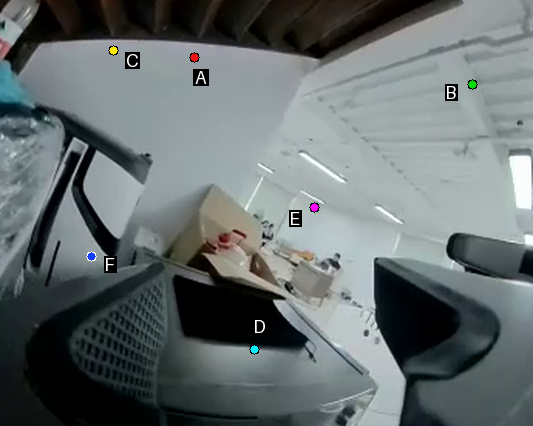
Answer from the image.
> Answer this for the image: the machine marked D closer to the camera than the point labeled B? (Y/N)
Y
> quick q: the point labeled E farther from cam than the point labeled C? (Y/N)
Y
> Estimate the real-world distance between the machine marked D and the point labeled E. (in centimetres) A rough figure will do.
678 centimeters
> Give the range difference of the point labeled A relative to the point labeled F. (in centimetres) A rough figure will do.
37 centimeters
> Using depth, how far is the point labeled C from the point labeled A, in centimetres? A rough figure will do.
54 centimeters
